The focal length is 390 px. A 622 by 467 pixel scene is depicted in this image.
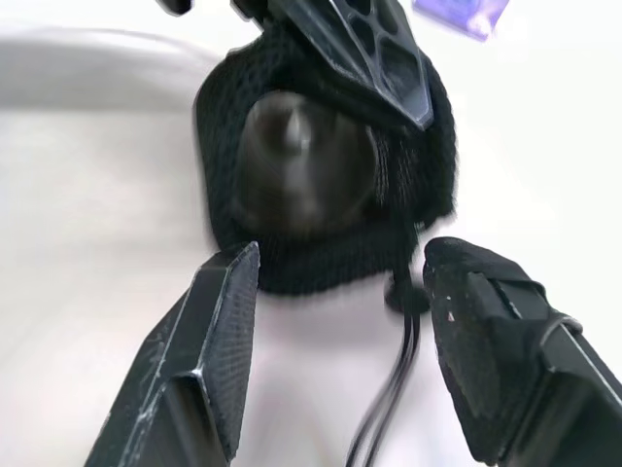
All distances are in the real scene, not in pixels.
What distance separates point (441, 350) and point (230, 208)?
6.7 cm

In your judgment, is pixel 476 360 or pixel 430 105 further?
pixel 430 105

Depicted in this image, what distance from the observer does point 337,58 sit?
0.297 feet

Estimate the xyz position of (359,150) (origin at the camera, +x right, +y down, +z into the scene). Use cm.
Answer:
(1.7, -2.7, 12.4)

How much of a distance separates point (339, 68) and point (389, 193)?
0.041 metres

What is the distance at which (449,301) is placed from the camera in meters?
0.079

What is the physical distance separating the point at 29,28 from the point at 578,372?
282 millimetres

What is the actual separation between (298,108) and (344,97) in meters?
0.035

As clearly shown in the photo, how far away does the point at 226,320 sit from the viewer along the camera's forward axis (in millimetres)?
69

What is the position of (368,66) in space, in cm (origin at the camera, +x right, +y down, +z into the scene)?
(1.5, -4.0, 9.2)

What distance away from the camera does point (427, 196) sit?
0.113 m

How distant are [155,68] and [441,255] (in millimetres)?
202

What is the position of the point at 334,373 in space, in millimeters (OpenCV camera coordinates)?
(8, 40, 110)

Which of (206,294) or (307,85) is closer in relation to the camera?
(206,294)

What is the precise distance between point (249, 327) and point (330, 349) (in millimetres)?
36

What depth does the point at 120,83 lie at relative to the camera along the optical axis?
20.1cm

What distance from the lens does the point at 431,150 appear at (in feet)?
0.357

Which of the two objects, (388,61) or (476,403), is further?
(388,61)

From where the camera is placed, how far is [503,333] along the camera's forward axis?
2.49 inches

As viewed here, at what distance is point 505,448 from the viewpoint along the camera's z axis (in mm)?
62

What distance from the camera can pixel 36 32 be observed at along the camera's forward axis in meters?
0.210
